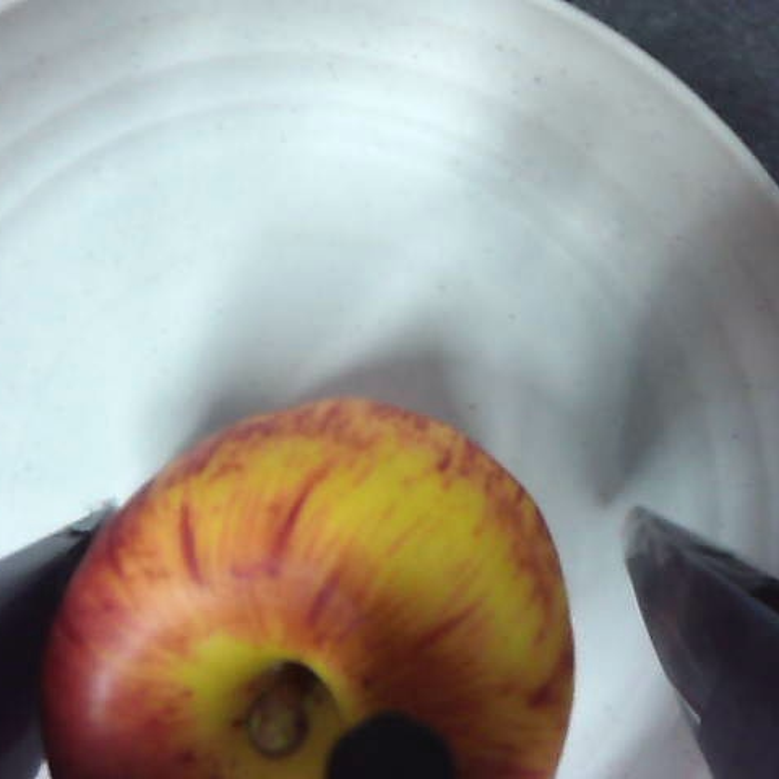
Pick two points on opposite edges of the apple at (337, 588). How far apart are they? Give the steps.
True size ≈ 5.7 cm
Edge pixels: (68, 588), (563, 588)
Size in the image = 563 − 68 = 495 px
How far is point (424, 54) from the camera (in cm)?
12.1
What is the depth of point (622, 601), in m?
0.140
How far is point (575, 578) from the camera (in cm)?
14.0
